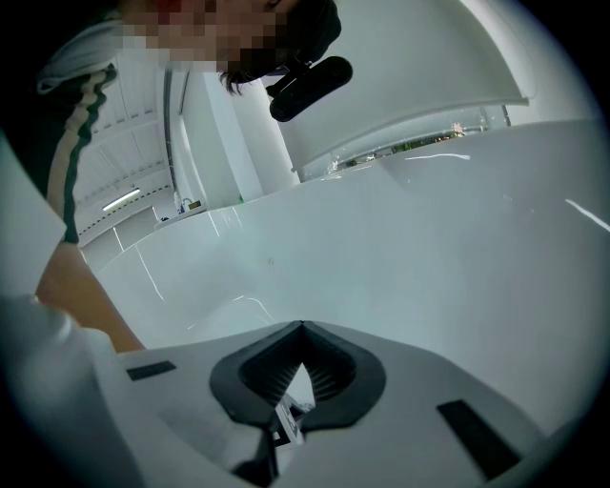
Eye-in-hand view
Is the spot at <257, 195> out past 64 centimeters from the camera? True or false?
False.
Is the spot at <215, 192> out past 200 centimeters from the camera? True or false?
False.
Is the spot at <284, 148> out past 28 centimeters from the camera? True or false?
True.
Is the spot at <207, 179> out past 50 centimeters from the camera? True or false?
True.
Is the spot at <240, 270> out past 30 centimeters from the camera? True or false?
True.
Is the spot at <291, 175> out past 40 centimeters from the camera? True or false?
True.
